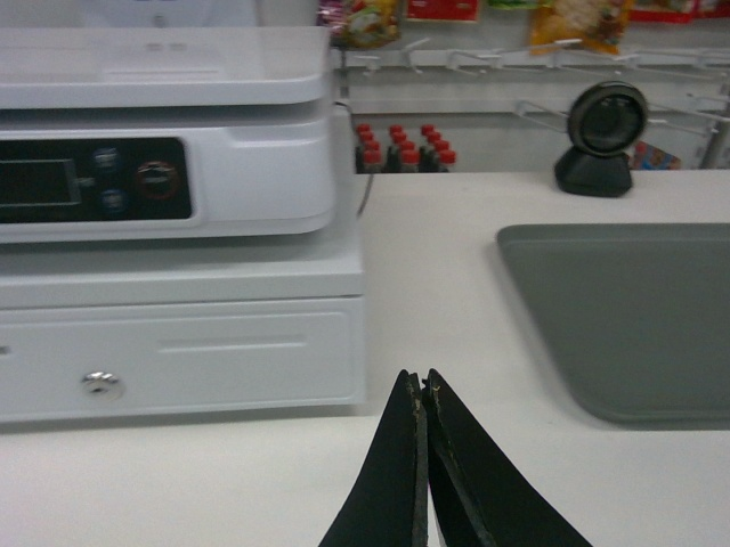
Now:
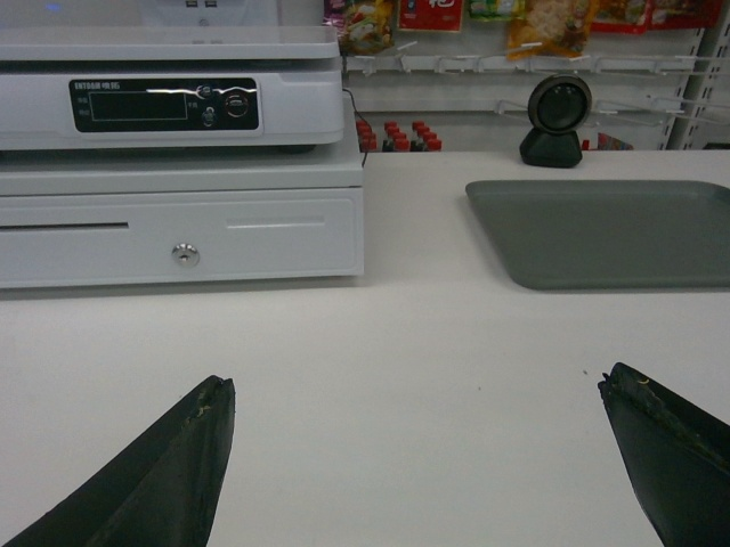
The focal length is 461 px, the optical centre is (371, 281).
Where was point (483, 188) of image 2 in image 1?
[518, 235]
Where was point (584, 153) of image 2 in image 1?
[632, 177]
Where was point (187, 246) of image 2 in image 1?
[103, 376]
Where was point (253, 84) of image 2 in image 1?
[182, 148]
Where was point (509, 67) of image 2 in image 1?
[532, 63]
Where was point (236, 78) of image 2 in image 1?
[156, 137]
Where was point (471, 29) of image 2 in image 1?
[489, 18]
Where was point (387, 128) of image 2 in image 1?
[392, 133]
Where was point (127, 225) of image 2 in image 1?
[8, 350]
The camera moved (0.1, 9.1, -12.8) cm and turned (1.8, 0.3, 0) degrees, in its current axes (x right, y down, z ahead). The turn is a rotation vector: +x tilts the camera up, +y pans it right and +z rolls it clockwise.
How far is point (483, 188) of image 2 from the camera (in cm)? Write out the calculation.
In image 1: (518, 235)
Lens distortion: small
Corrected for the turn = (518, 235) rotated by (-1.8, -0.3, 0) degrees = (515, 250)
Parallax in y = 250 - 188 = 62 px
Pixels from centre = 250 - 281 = -31 px
Depth = (focal length * move down - pixels from centre * move ahead) / parallax = (461 * 9.1 - (-31) * (-12.8)) / 62 = (4195.1 - 396.8) / 62 = 3798.3 / 62 = 61.3 cm
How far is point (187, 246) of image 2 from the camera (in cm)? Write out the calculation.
In image 1: (103, 376)
Lens distortion: small
Corrected for the turn = (103, 376) rotated by (-1.8, -0.3, 0) degrees = (98, 392)
Parallax in y = 392 - 246 = 146 px
Pixels from centre = 392 - 281 = 111 px
Depth = (focal length * move down - pixels from centre * move ahead) / parallax = (461 * 9.1 - 111 * (-12.8)) / 146 = (4195.1 - (-1420.8)) / 146 = 5615.9 / 146 = 38.5 cm
